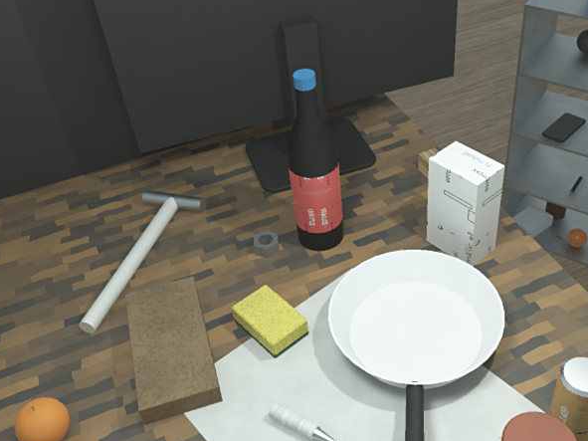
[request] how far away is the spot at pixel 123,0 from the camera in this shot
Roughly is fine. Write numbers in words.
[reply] One hundred three centimetres.
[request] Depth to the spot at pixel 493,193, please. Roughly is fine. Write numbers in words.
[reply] Ninety-nine centimetres.
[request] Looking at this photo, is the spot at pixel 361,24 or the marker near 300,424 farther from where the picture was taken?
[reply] The spot at pixel 361,24.
